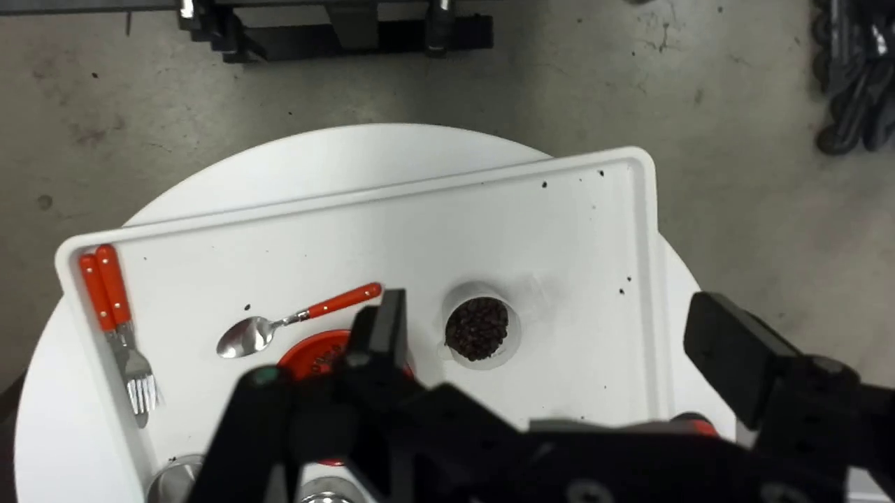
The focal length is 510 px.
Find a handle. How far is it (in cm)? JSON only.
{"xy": [88, 263], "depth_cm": 56.0}
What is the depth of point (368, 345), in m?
0.126
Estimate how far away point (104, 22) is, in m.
1.231
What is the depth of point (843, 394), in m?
0.108
